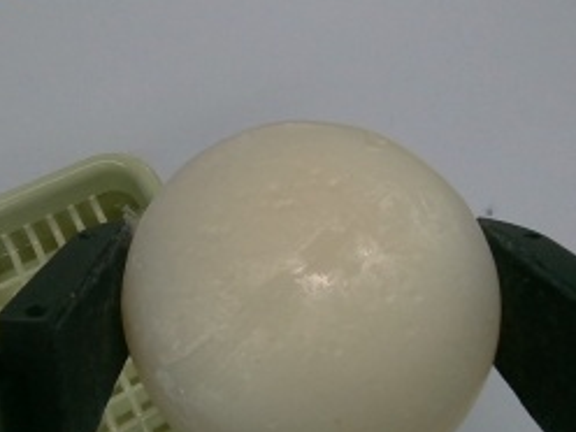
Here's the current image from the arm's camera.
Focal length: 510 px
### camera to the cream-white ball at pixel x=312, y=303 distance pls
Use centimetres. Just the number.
7.3

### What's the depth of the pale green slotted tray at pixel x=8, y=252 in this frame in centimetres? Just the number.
18.4

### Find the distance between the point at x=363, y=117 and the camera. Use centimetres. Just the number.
25.7

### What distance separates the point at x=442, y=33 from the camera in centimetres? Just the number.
29.6

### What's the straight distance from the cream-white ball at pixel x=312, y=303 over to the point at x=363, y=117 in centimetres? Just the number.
19.7

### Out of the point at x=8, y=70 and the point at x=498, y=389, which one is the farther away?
point at x=8, y=70

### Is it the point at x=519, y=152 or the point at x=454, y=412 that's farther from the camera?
point at x=519, y=152

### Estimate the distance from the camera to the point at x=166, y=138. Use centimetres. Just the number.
24.0

